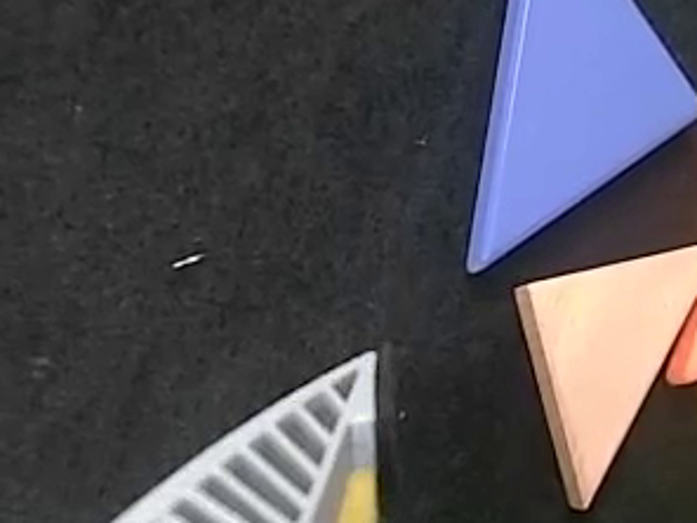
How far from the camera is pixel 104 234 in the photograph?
0.527 feet

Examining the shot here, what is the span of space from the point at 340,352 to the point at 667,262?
0.05 m

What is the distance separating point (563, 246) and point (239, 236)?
51mm

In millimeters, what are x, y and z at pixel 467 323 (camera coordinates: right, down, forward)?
(19, 10, 166)

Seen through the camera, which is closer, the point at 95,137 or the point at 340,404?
the point at 340,404

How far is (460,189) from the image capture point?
0.17 m

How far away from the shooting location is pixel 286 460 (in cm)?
12.0

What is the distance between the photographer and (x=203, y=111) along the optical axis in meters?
0.17

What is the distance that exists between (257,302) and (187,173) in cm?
2.2

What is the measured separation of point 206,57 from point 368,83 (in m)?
0.03

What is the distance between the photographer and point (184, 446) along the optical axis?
15.8 cm

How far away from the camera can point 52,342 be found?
15.8 cm

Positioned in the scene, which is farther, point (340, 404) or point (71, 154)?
point (71, 154)

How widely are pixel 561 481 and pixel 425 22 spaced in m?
0.08

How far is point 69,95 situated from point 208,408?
51mm

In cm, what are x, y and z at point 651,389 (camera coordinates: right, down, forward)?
(4.8, 2.1, 16.9)

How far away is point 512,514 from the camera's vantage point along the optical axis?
0.535 ft

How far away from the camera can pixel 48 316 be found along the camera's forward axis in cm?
15.8

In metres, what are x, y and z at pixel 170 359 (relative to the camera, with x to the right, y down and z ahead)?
(-0.026, 0.014, 0.159)

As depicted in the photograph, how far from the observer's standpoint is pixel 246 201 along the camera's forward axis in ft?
0.54
